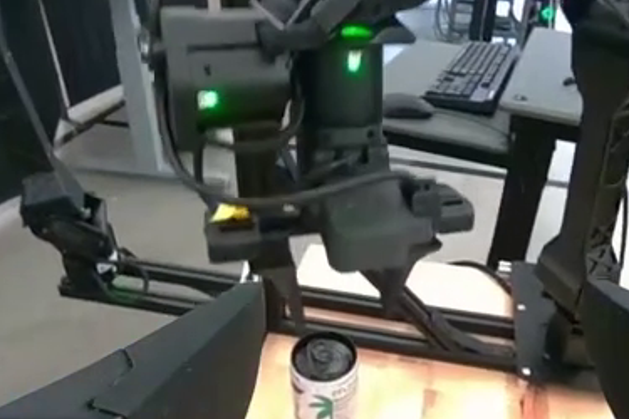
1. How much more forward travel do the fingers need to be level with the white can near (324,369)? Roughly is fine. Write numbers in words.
Twenty-seven centimetres.
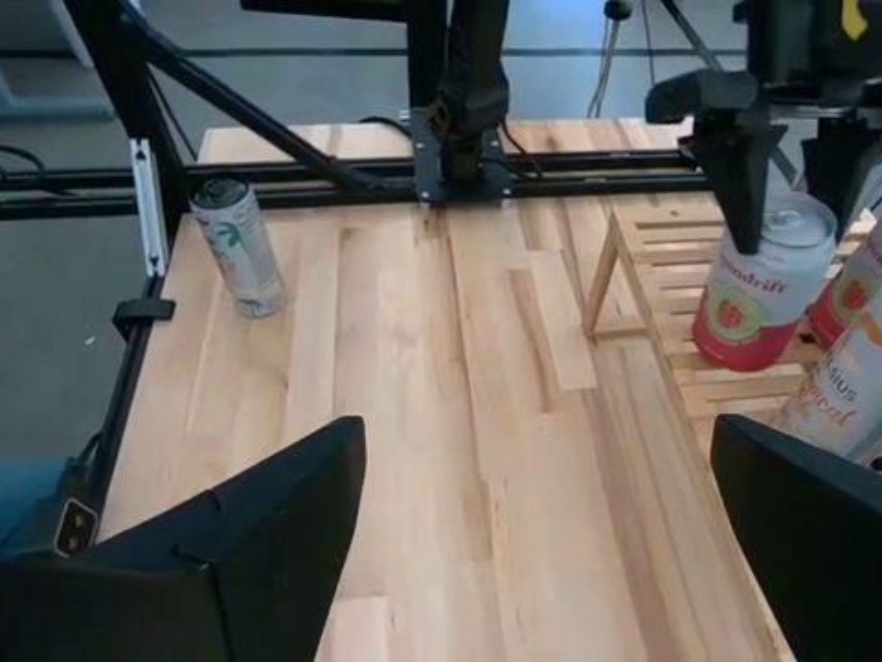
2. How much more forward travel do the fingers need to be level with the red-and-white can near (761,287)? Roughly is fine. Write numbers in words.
Twenty-six centimetres.
